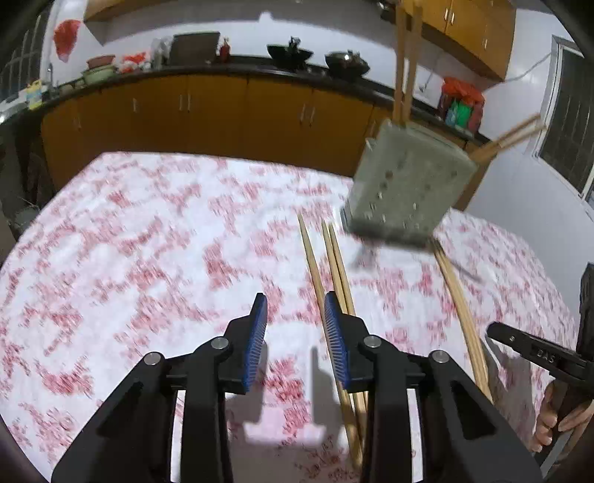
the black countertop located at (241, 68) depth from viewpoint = 978 mm
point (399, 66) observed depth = 125 mm
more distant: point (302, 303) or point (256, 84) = Point (256, 84)
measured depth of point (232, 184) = 299 mm
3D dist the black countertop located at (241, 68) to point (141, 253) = 1256 mm
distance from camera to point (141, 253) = 185 mm
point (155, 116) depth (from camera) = 1099 mm
